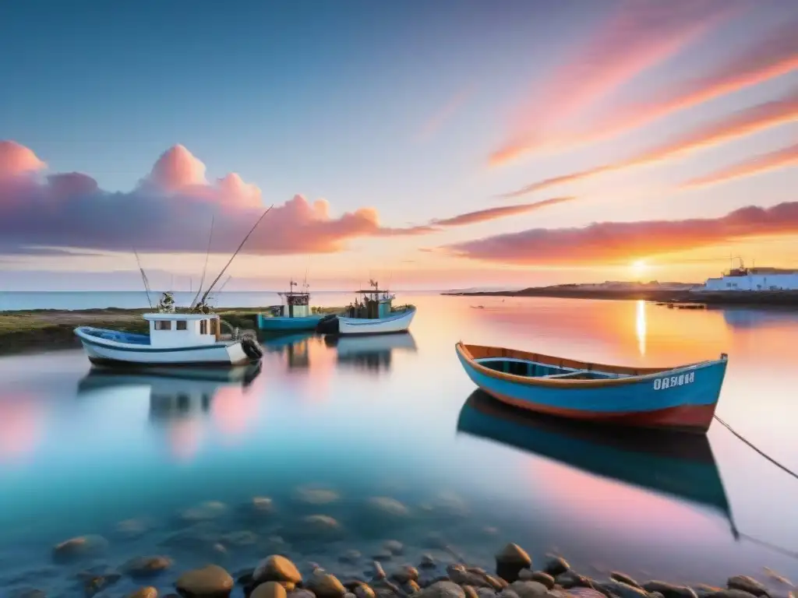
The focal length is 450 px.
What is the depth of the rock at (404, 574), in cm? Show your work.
Edges: (390, 576), (418, 572)
Actual size ≈ 40.1 cm
Apparent size = sqrt((418 - 390)^2 + (576 - 572)^2) = 28 px
Distance from the camera = focal length * actual size / apparent size = 450 * 40.1 / 28 = 644.5 cm
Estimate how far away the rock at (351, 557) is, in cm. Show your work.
Edges: (338, 557), (361, 557)
Actual size ≈ 37.1 cm
Apparent size = 361 - 338 = 23 px
Distance from the camera = focal length * actual size / apparent size = 450 * 37.1 / 23 = 725.9 cm
